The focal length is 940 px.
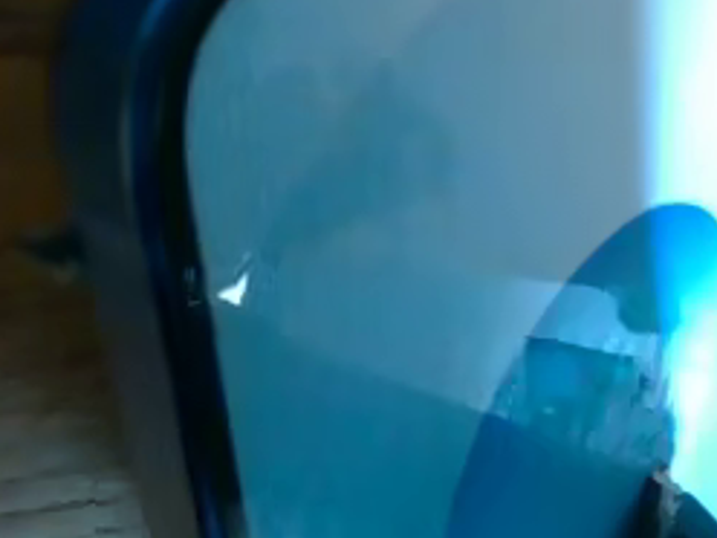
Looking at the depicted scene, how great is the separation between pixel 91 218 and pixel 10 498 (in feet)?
0.107

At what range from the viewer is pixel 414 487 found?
0.076 meters

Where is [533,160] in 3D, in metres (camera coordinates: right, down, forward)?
(0.014, -0.008, 0.071)

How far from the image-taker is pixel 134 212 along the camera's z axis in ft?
0.197

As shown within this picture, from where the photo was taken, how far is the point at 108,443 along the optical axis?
90mm

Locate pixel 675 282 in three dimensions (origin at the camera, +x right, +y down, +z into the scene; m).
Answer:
(0.030, 0.001, 0.085)

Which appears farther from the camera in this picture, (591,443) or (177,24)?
(591,443)

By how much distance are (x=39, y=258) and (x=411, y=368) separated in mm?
31

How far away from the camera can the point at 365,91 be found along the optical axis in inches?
2.43

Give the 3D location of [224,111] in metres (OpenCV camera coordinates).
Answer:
(-0.008, -0.009, 0.057)

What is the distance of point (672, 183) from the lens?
0.080m

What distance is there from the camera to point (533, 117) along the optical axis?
0.070 meters

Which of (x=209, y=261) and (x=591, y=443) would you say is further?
(x=591, y=443)

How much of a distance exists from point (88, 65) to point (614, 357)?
0.166 feet

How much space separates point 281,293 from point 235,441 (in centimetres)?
1.1

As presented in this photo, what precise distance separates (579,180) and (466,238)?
0.037 feet

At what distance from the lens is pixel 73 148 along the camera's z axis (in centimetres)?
7.1

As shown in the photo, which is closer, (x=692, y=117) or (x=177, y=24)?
(x=177, y=24)

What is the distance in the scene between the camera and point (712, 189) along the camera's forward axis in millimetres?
83

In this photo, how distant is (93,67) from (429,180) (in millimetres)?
24

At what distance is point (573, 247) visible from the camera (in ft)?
0.252
